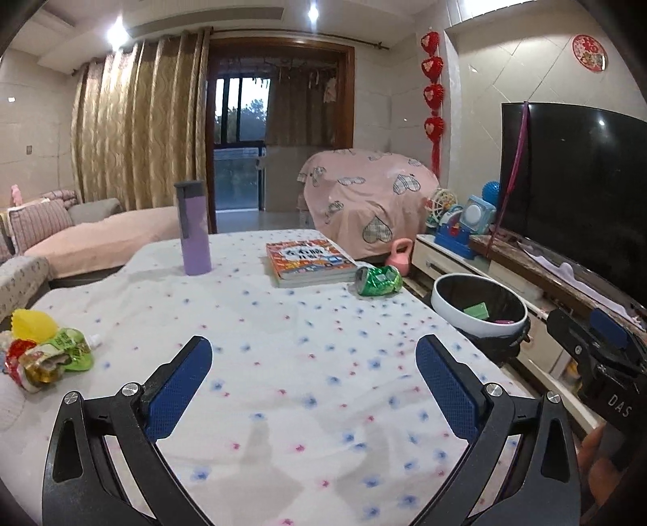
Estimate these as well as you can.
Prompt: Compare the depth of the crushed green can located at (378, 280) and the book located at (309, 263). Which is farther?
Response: the book

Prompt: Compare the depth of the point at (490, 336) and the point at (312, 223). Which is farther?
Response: the point at (312, 223)

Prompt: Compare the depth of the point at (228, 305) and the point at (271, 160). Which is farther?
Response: the point at (271, 160)

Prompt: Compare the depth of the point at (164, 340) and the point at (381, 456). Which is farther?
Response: the point at (164, 340)

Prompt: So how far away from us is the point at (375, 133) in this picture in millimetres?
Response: 2285 millimetres

